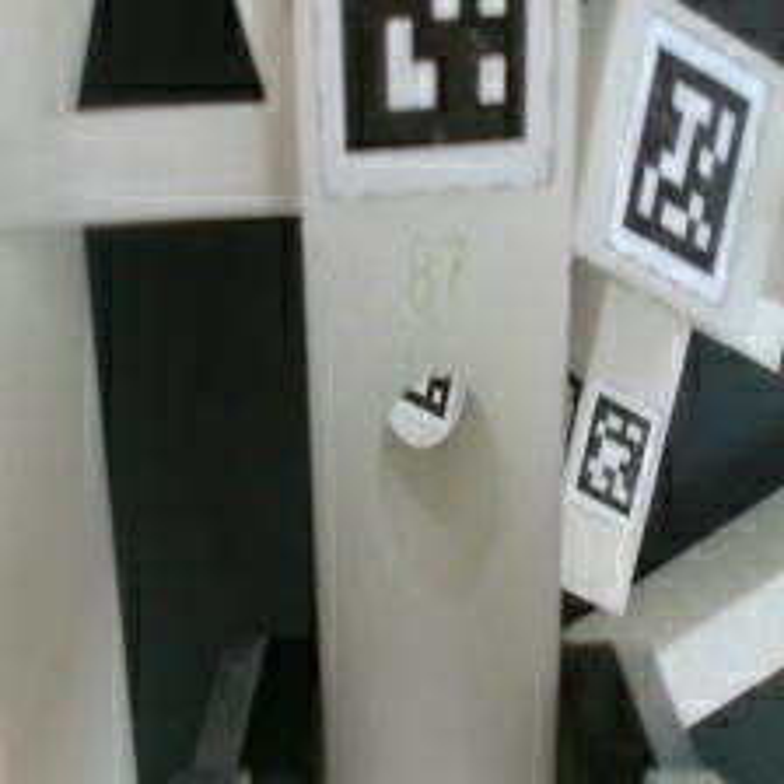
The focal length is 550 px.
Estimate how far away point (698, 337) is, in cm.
21.6
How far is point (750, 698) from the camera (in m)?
0.234
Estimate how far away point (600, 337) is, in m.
0.185
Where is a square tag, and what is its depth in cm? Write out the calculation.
Location: (687, 166)
Endpoints: (627, 150), (748, 174)
Apparent size = sqrt((748 - 627)^2 + (174 - 150)^2) = 123 px
Physical size ≈ 2.4 cm
Distance from the camera = focal length * physical size / apparent size = 550 * 2.4 / 123 = 10.7 cm
